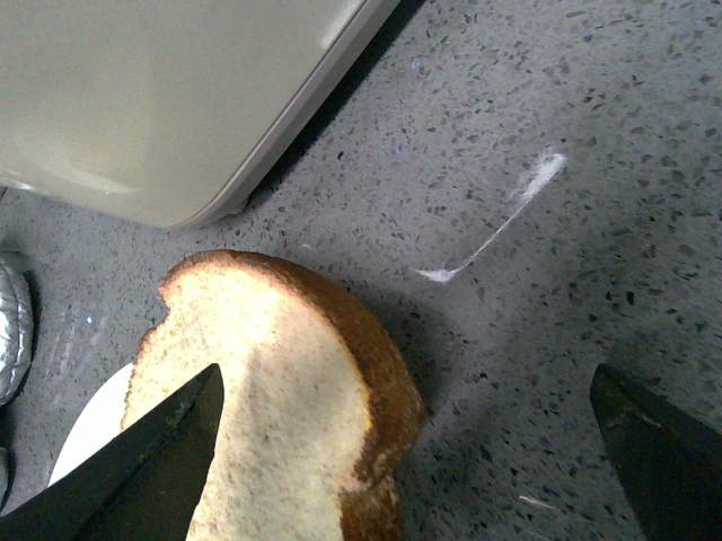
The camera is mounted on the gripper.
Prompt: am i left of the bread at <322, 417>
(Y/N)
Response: N.

